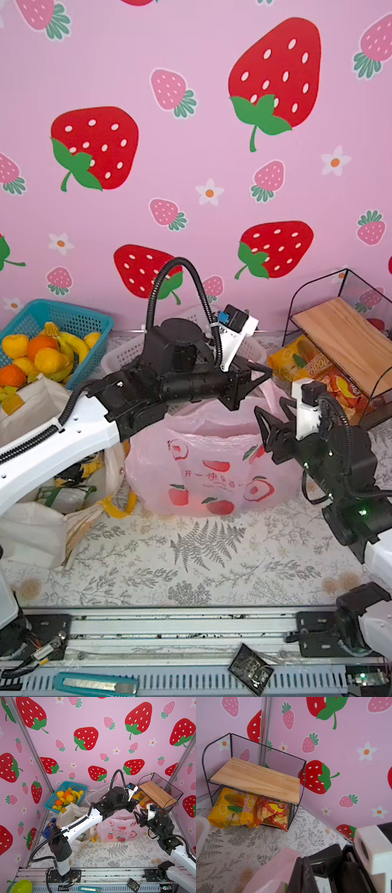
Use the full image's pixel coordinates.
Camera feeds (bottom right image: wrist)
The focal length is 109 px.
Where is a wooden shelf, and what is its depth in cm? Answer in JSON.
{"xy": [255, 778], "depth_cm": 40.3}
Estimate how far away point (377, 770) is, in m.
0.425
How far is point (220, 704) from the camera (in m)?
0.373
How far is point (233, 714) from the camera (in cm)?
42.2
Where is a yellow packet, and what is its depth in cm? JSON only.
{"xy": [232, 809], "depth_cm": 38.7}
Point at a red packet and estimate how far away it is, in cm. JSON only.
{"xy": [272, 812], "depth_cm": 39.3}
